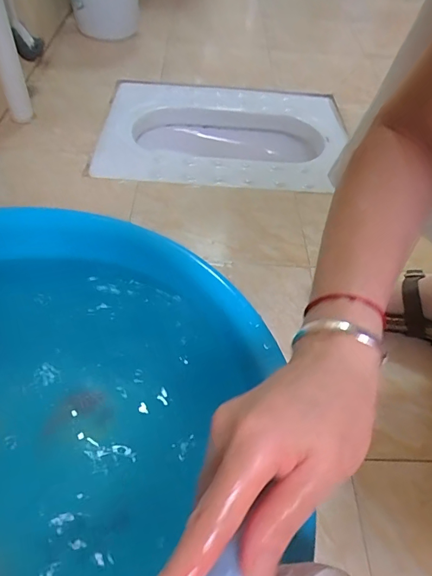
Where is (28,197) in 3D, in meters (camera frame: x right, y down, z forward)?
(-0.343, -0.166, 0.759)

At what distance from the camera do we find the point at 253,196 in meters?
0.80

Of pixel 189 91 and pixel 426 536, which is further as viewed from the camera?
pixel 189 91

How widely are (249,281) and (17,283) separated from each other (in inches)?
12.70

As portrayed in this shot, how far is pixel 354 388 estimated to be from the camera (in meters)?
0.21

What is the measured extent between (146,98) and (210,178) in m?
0.34

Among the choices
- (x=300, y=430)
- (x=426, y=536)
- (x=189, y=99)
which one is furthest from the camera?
(x=189, y=99)

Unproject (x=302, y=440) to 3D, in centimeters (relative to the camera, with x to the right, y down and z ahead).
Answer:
(4.0, 7.0, 19.1)

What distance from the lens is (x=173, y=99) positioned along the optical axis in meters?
1.01

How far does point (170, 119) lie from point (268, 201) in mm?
394

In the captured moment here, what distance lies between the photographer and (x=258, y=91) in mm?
1040

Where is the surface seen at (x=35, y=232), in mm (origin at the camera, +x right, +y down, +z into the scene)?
(-194, -60, 447)

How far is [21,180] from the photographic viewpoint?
74.4 centimetres

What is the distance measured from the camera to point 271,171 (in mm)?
860

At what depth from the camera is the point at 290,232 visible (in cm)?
71.7

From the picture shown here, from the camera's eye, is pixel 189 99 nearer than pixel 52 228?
No

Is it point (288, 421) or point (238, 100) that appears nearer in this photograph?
point (288, 421)

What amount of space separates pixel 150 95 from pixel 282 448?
3.319ft

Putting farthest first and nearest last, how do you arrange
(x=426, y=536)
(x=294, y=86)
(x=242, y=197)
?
(x=294, y=86)
(x=242, y=197)
(x=426, y=536)

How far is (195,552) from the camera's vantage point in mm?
175

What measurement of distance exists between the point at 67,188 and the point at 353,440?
2.321 ft

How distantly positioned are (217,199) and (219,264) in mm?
186

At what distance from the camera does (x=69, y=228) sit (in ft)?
1.48
